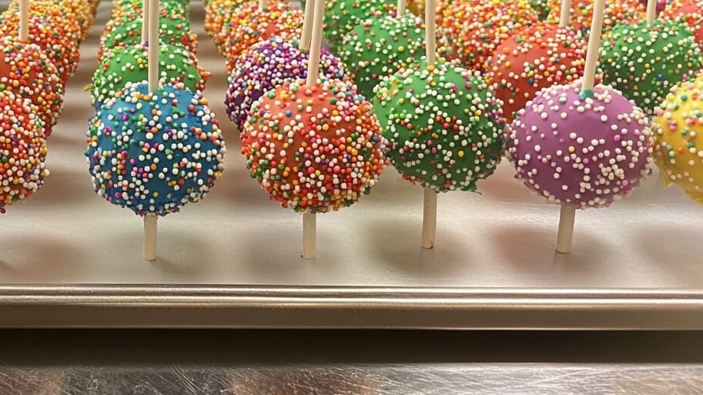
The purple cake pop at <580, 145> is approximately 40 mm in width.
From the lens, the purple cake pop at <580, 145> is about 422 mm away.
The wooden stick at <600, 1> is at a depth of 420 mm.
